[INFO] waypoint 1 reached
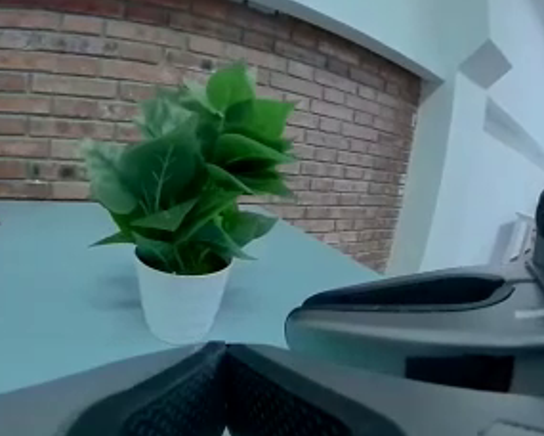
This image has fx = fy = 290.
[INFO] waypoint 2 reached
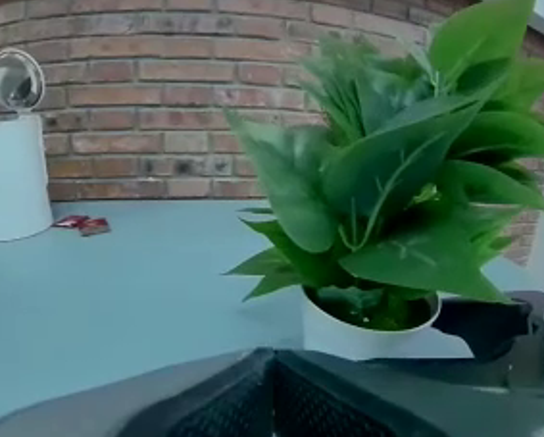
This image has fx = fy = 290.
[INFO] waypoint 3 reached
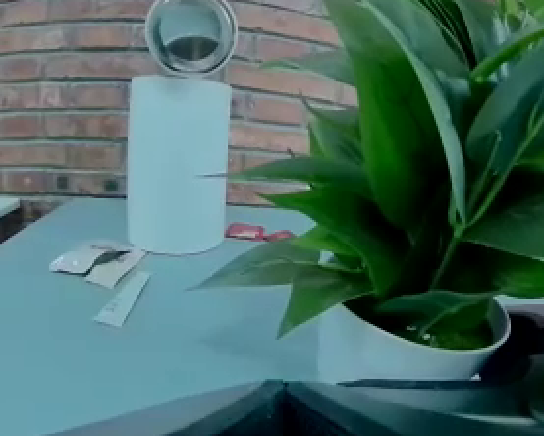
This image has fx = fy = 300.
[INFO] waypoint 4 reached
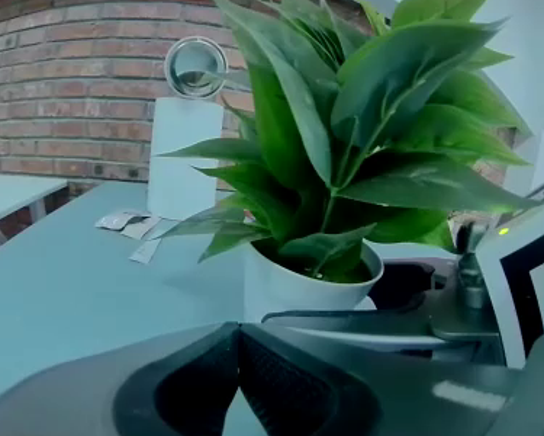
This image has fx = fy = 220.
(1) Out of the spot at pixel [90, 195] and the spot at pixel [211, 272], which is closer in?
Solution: the spot at pixel [211, 272]
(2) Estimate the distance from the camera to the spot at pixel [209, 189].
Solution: ~39.2 cm
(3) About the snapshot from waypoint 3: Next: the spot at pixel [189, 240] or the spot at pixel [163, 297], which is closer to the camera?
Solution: the spot at pixel [163, 297]
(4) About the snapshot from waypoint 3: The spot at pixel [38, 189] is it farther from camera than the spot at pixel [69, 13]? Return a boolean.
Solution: true
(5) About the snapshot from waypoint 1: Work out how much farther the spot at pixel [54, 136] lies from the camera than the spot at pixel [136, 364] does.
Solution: ~52.5 cm
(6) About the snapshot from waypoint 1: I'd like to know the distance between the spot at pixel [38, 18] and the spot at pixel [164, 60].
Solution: ~36.3 cm
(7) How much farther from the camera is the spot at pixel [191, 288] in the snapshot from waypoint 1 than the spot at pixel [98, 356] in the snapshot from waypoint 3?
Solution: 7.1 cm
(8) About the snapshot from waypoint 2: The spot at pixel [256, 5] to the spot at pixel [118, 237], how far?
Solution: ~60.9 cm
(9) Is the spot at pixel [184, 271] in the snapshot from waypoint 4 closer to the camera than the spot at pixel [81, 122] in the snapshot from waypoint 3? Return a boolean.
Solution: true
